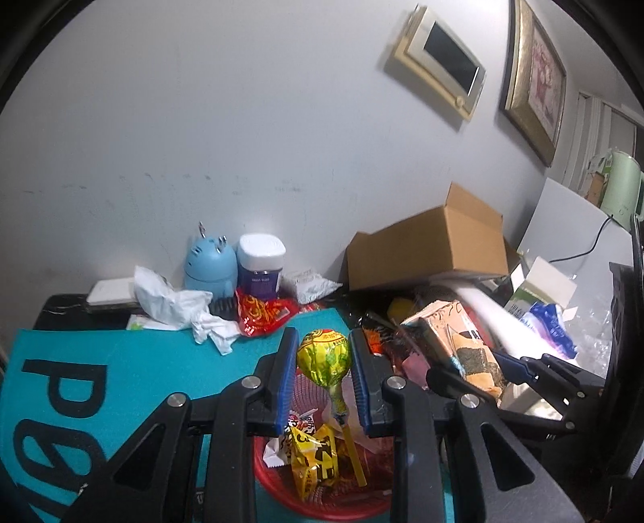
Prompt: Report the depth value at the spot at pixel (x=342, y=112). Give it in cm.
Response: 32.5 centimeters

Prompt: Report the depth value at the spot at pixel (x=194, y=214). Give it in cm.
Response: 33.1 centimeters

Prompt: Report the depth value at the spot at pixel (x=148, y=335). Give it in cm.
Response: 27.5 centimeters

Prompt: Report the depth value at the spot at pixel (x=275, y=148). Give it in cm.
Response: 32.6 centimeters

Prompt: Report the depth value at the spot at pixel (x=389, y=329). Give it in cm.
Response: 42.5 centimeters

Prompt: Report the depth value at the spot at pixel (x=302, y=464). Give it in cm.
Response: 16.2 centimeters

